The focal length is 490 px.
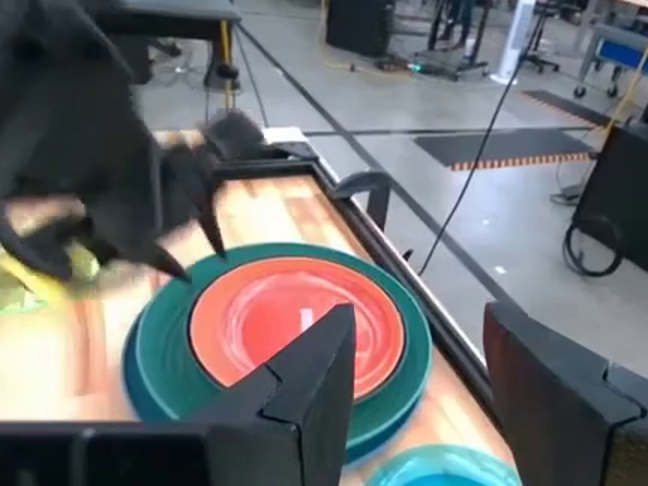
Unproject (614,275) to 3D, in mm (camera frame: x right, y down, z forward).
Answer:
(1302, 145, 2046)

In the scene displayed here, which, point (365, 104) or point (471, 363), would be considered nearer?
point (471, 363)

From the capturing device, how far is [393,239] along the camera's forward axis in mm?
2136

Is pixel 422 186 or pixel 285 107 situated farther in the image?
pixel 285 107

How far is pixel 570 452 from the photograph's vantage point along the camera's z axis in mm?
67

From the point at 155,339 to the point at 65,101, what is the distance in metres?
0.238

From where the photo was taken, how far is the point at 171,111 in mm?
2915

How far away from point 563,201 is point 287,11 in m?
4.266

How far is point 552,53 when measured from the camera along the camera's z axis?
17.056 feet

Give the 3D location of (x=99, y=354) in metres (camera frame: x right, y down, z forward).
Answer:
(-0.191, 0.096, 0.445)

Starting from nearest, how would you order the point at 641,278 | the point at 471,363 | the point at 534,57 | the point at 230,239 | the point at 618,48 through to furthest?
the point at 471,363, the point at 230,239, the point at 641,278, the point at 618,48, the point at 534,57

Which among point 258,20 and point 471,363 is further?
point 258,20

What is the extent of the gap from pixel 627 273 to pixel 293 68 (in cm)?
293.3

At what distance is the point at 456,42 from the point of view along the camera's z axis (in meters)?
4.754

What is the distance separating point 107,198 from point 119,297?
0.850 feet

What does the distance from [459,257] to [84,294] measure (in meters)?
1.763

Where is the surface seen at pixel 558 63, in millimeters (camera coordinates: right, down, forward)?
(2566, -1963, 5029)

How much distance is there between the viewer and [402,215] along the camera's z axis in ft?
7.556

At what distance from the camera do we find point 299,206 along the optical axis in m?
0.685

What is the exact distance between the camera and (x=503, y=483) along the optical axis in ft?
1.189

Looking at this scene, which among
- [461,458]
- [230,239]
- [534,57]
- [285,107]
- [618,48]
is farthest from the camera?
[534,57]

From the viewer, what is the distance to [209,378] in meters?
0.386

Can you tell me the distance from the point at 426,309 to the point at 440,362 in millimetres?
59
